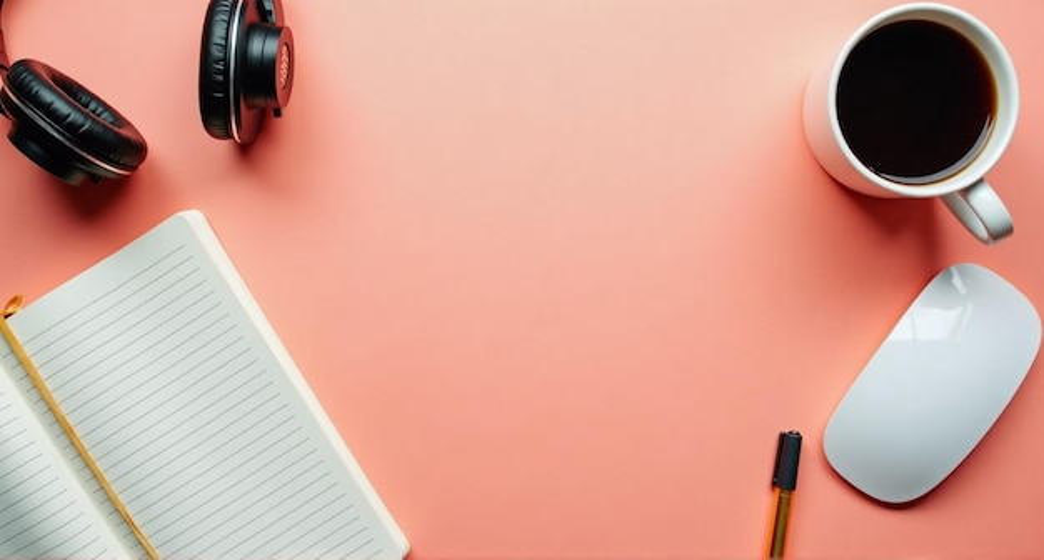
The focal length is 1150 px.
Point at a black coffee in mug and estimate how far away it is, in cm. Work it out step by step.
Pixel: (916, 102)
Endpoints: (914, 184), (916, 20)
Span in pixels = √((916 - 914)² + (184 - 20)²) = 164 px
Real span ≈ 6.9 cm
Distance = focal length × real span / span in pixels = 1150 × 6.9 / 164 = 48.4 cm
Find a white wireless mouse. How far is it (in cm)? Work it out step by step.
Pixel: (934, 385)
Endpoints: (856, 487), (1011, 285)
Span in pixels = √((1011 - 856)² + (487 - 285)²) = 255 px
Real span ≈ 11.3 cm
Distance = focal length × real span / span in pixels = 1150 × 11.3 / 255 = 51.0 cm
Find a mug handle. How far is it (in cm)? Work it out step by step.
Pixel: (981, 212)
Endpoints: (953, 192), (1008, 235)
Span in pixels = √((1008 - 953)² + (235 - 192)²) = 70 px
Real span ≈ 2.8 cm
Distance = focal length × real span / span in pixels = 1150 × 2.8 / 70 = 46.0 cm
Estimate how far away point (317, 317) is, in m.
0.527
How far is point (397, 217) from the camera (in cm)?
52.4
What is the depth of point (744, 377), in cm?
53.2
